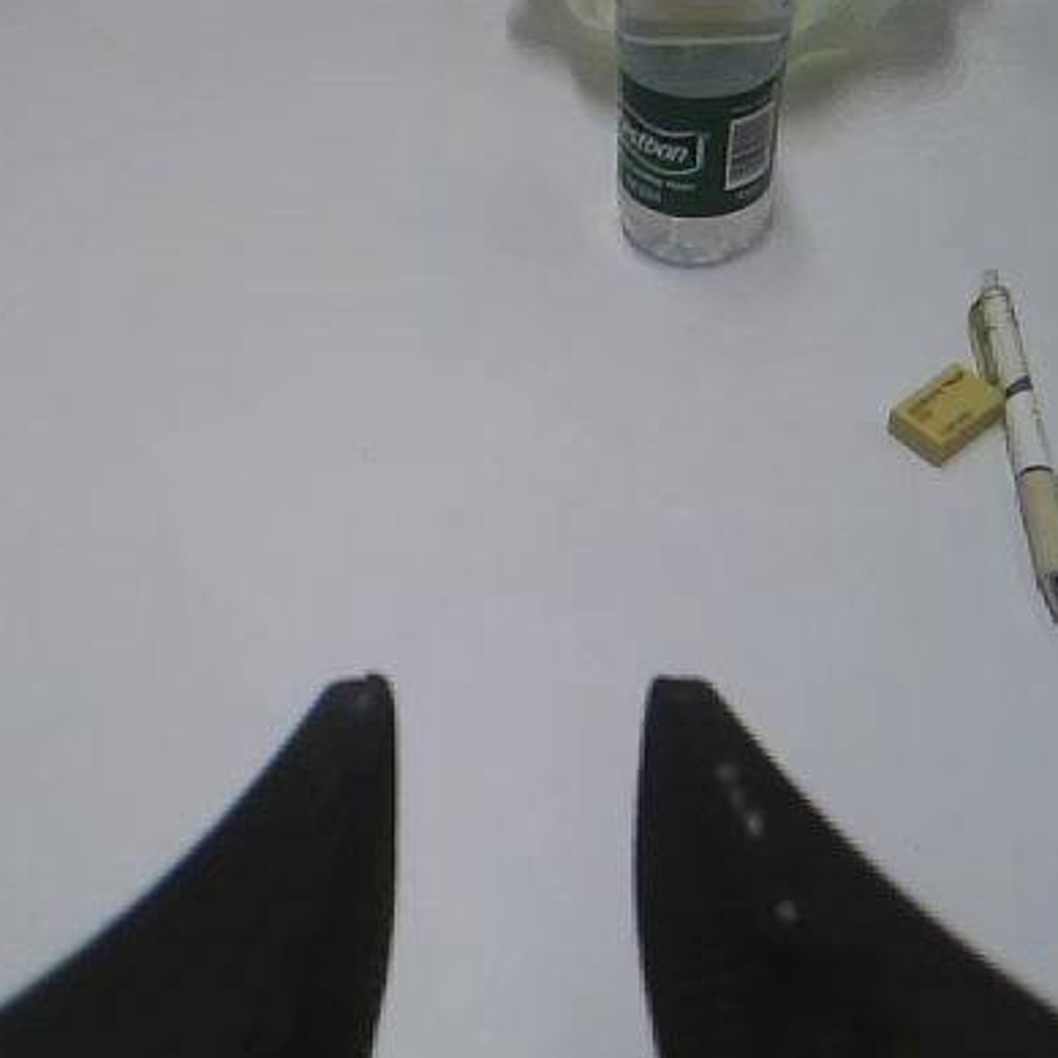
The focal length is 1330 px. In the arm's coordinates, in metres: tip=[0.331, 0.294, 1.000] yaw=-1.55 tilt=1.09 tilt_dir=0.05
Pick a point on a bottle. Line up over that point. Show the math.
Bottle: pixel (703, 72)
Going straight down, the gripper lands: below the picture
Error right in the picture ~ 0.060 m
Error up in the picture ~ 0.324 m
Picture right, in the arm's axes = (cos(yaw), sin(yaw)) = (cos(-1.55), sin(-1.55)) = (0.021, -1.000)
Picture up, in the arm's axes = (-sin(yaw), cos(yaw)) = (1.000, 0.021)
Move = error right * picture right + error up * picture up = 0.060 * (0.021, -1.000) + 0.324 * (1.000, 0.021) = (0.325, -0.053) m
Goal = tip + move = (0.331, 0.294) + (0.325, -0.053) = (0.656, 0.241) m
Length of the move = sqrt(0.325**2 + (-0.053)**2) = 0.329 m
Lined up before moving (within 0.02 m)? 0.329 >= 0.02, so no
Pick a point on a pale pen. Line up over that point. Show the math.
Pale pen: pixel (1029, 452)
Going straight down, the gripper lands: below the picture
Error right in the picture ~ 0.160 m
Error up in the picture ~ 0.224 m
Picture right, in the arm's axes = (cos(yaw), sin(yaw)) = (cos(-1.55), sin(-1.55)) = (0.021, -1.000)
Picture up, in the arm's axes = (-sin(yaw), cos(yaw)) = (1.000, 0.021)
Move = error right * picture right + error up * picture up = 0.160 * (0.021, -1.000) + 0.224 * (1.000, 0.021) = (0.227, -0.155) m
Goal = tip + move = (0.331, 0.294) + (0.227, -0.155) = (0.558, 0.139) m
Length of the move = sqrt(0.227**2 + (-0.155)**2) = 0.275 m
Lined up before moving (within 0.02 m)? 0.275 >= 0.02, so no
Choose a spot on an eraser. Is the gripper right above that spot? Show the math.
Eraser: pixel (945, 414)
Going straight down, the gripper lands: below the picture
Error right in the picture ~ 0.135 m
Error up in the picture ~ 0.235 m
Picture right, in the arm's axes = (cos(yaw), sin(yaw)) = (cos(-1.55), sin(-1.55)) = (0.021, -1.000)
Picture up, in the arm's axes = (-sin(yaw), cos(yaw)) = (1.000, 0.021)
Move = error right * picture right + error up * picture up = 0.135 * (0.021, -1.000) + 0.235 * (1.000, 0.021) = (0.238, -0.130) m
Goal = tip + move = (0.331, 0.294) + (0.238, -0.130) = (0.569, 0.164) m
Length of the move = sqrt(0.238**2 + (-0.130)**2) = 0.271 m
Lined up (within 0.02 m)? 0.271 >= 0.02, so no
